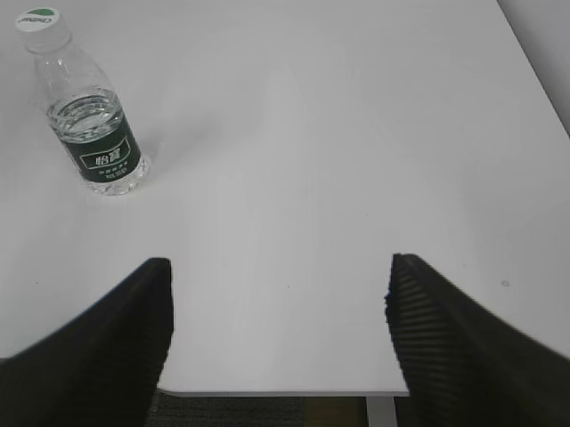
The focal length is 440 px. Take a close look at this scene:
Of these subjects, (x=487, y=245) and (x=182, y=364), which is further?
(x=487, y=245)

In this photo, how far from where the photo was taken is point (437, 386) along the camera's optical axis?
0.091 meters

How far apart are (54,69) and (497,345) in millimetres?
354

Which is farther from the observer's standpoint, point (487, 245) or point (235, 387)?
point (487, 245)

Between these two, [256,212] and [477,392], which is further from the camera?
[256,212]

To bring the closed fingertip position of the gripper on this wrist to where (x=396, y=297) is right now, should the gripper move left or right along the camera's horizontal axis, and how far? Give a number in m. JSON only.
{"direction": "right", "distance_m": 0.029}

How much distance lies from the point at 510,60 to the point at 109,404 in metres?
0.590

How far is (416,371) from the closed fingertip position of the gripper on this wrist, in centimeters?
3.9

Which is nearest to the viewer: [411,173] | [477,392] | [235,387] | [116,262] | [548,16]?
[477,392]

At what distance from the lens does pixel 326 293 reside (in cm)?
36.2

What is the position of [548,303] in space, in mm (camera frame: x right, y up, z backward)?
(209, -85, -353)

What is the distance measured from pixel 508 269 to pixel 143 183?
344 millimetres

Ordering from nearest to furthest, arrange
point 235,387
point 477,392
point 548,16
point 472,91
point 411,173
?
point 477,392 → point 235,387 → point 411,173 → point 472,91 → point 548,16

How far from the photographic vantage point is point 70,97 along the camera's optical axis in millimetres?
346

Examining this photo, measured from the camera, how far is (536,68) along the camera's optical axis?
57.5 cm

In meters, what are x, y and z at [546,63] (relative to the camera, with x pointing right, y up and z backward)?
(0.327, 0.169, -0.556)

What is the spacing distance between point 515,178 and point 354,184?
156mm

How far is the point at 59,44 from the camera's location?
319 mm

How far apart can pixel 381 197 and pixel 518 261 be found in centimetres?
12.8

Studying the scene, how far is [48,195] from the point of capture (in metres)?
0.428

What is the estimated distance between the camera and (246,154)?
1.496 feet

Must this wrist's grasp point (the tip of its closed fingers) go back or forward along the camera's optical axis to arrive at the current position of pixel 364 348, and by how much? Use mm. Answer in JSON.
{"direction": "forward", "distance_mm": 214}

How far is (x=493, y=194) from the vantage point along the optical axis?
1.377 ft

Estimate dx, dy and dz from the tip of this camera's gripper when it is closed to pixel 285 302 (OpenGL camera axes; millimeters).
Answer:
(0, -61, -237)

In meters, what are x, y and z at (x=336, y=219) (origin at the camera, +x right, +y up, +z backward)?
(0.045, -0.020, -0.406)

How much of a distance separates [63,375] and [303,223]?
0.339m

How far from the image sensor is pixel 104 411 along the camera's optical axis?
0.078 metres
